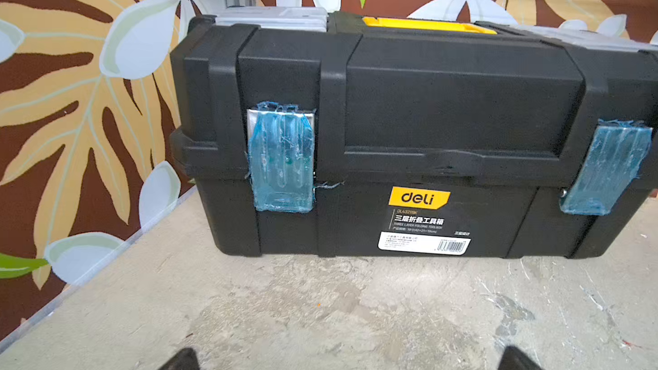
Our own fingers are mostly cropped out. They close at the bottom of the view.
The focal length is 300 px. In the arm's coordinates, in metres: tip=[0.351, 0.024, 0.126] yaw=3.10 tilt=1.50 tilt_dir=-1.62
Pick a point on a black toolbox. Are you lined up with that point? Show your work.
Black toolbox: at (459, 119)
Where the gripper would land, going straight down: below the image
Gap right in the image ≈ 0.075 m
Gap up in the image ≈ 0.158 m
Image right, in the arm's axes = (cos(yaw), sin(yaw)) = (cos(3.10), sin(3.10)) = (-0.999, 0.042)
Image up, in the arm's axes = (-sin(yaw), cos(yaw)) = (-0.042, -0.999)
Move = gap right × image right + gap up × image up = 0.075 × (-0.999, 0.042) + 0.158 × (-0.042, -0.999) = (-0.082, -0.155) m
Target = tip + move = (0.351, 0.024) + (-0.082, -0.155) = (0.269, -0.131) m
Length of the move = √((-0.082)² + (-0.155)²) = 0.175 m
Lined up (within 0.02 m)? 0.175 ≥ 0.02, so no
